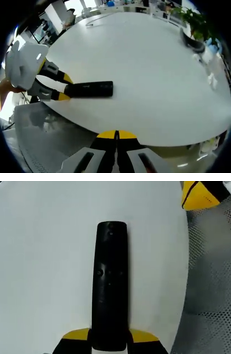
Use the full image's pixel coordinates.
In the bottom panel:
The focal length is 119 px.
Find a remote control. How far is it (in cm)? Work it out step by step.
Position in the image: (110, 286)
Edges: (93, 284), (127, 287)
Apparent span = √((127 − 93)² + (287 − 284)²) = 34 px
Real span ≈ 3.4 cm
Distance = focal length × real span ÷ apparent span = 119 × 3.4 ÷ 34 = 11.9 cm
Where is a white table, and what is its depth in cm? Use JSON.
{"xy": [27, 254], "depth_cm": 15.0}
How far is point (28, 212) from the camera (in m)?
0.17
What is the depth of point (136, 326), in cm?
12.1
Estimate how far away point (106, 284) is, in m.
0.11
